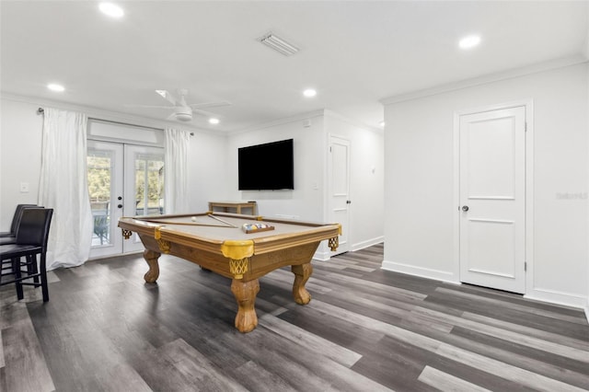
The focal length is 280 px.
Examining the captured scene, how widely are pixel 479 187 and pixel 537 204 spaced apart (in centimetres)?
55

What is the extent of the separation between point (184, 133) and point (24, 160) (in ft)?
7.94

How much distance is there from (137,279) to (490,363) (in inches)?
149

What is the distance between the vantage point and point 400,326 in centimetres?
235

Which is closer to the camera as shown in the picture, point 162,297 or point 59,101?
point 162,297

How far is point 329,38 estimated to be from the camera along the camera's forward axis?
2473 mm

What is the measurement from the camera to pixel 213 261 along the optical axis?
2381 millimetres

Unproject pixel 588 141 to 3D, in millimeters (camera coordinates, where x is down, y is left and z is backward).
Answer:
(-534, -2866, -2705)

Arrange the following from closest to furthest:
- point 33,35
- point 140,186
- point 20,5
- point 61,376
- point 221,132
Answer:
point 61,376
point 20,5
point 33,35
point 140,186
point 221,132

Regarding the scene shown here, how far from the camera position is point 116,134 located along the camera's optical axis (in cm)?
485

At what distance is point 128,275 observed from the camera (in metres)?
3.78

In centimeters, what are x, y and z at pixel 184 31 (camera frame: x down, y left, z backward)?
(-140, 94, -236)

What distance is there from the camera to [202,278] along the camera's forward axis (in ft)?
12.0

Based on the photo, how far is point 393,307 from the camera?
2.73 meters

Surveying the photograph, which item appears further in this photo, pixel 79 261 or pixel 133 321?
pixel 79 261

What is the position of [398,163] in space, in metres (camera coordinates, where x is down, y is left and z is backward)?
(-0.47, -1.48, -3.97)

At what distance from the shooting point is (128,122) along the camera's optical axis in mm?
4938

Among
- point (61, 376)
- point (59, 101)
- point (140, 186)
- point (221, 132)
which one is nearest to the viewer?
point (61, 376)

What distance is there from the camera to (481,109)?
10.7ft

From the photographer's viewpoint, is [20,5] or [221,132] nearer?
[20,5]

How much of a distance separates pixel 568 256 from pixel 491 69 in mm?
2107

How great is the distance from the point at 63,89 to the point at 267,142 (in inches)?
123

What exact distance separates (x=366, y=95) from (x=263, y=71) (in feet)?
5.17
